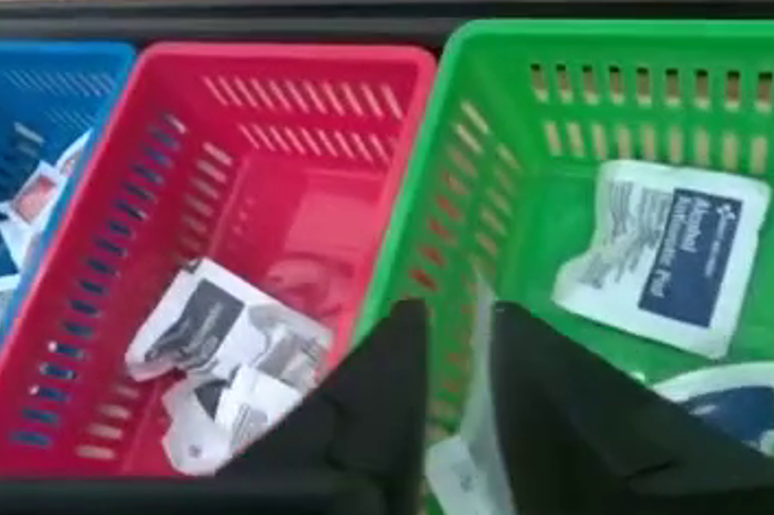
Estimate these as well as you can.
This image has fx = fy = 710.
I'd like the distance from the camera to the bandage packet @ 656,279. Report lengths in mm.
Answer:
195 millimeters.
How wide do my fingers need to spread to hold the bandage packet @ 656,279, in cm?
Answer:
4.2 centimeters.
